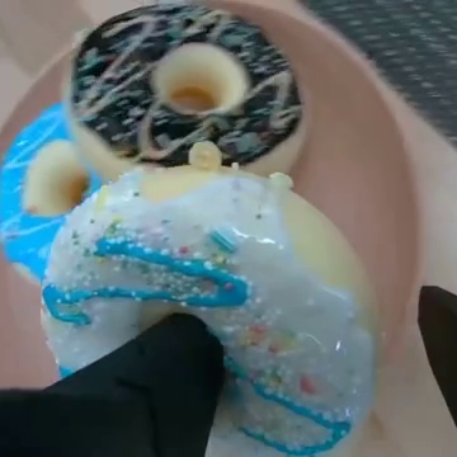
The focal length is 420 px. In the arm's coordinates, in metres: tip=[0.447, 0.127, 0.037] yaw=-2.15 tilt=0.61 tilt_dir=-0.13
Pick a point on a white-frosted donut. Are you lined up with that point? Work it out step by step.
White-frosted donut: at (221, 292)
Spot straight below the gripper: (325, 303)
Gap right in the picture ≈ -0.015 m
Gap up in the picture ≈ 0.001 m
Picture right, in the arm's axes = (cos(yaw), sin(yaw)) = (cos(-2.15), sin(-2.15)) = (-0.547, -0.837)
Picture up, in the arm's axes = (-sin(yaw), cos(yaw)) = (0.837, -0.547)
Move = gap right · picture right + gap up · picture up = -0.015 · (-0.547, -0.837) + 0.001 · (0.837, -0.547) = (0.009, 0.012) m
New position = tip + move = (0.447, 0.127) + (0.009, 0.012) = (0.456, 0.139) m
Distance to move = √(0.009² + 0.012²) = 0.015 m
Lined up (within 0.02 m)? 0.015 < 0.02, so yes
